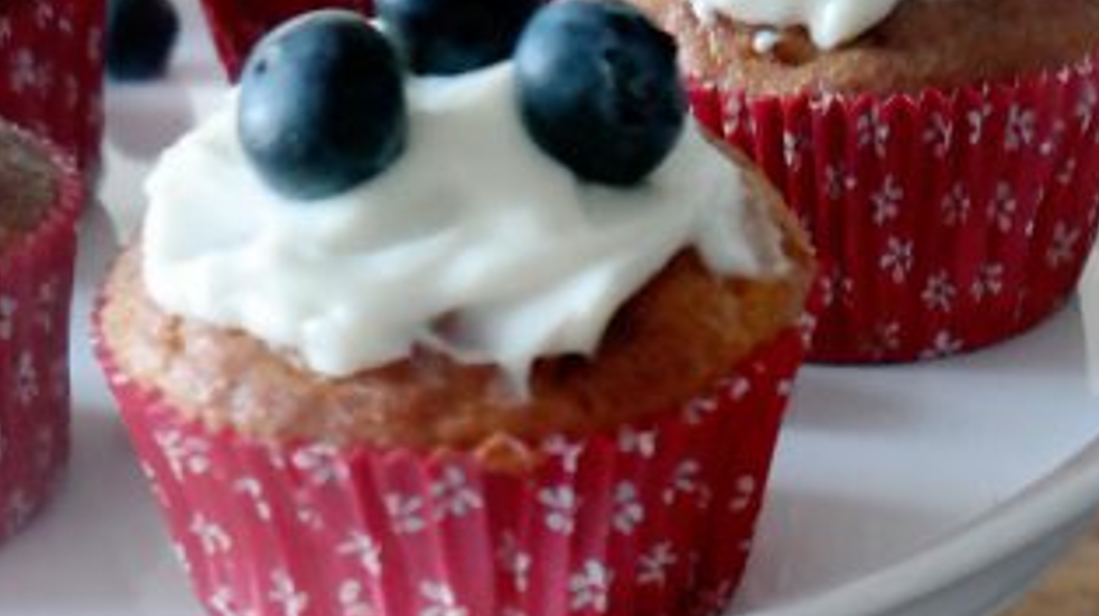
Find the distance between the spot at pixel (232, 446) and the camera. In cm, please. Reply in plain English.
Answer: Somewhere near 42.7 cm.
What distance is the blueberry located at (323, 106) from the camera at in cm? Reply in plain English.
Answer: Around 40.9 cm.
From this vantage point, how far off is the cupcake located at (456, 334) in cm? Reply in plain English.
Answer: 42.1 cm or so.
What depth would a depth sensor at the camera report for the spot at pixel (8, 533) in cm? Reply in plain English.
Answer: The spot at pixel (8, 533) sits about 47.3 cm away.
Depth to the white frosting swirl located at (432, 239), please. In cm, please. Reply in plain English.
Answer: Roughly 41.7 cm.
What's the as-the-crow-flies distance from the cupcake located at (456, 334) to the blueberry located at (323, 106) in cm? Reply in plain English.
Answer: Just about 2.7 cm.
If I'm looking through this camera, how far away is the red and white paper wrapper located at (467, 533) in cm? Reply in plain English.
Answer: About 42.8 cm from the camera.
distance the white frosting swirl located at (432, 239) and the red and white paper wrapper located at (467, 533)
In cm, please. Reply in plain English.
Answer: roughly 3.1 cm
